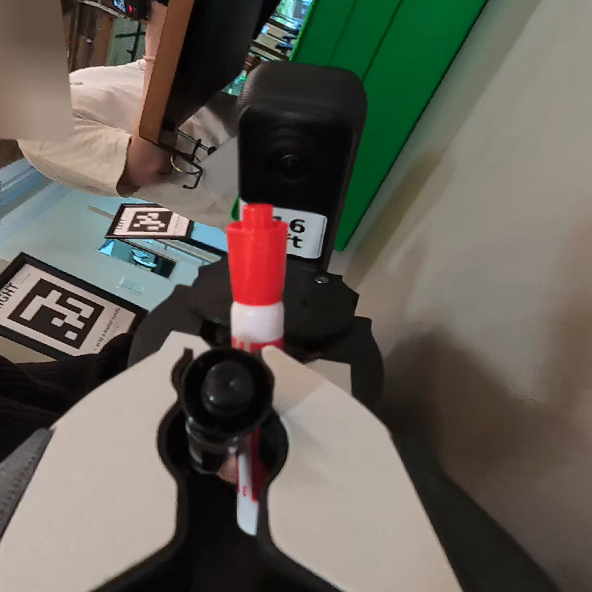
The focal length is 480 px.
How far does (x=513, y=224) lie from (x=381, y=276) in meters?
0.123

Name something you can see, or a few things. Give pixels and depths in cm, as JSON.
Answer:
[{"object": "red marker", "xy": [255, 270], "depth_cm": 12.2}, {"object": "black marker", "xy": [226, 391], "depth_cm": 8.5}, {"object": "person", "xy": [98, 134], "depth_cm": 97.8}]

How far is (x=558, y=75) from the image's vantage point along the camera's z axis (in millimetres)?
235

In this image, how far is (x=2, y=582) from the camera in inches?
2.17

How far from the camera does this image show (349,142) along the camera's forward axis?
0.609 feet

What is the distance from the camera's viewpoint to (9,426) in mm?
332

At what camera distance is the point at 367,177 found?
41.3 cm

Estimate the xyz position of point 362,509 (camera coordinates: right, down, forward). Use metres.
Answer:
(0.011, 0.036, 0.077)

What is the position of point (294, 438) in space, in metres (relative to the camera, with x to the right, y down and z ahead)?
(-0.001, 0.029, 0.092)

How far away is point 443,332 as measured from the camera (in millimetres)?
222

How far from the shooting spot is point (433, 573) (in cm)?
6.7

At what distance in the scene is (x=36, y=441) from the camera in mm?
82
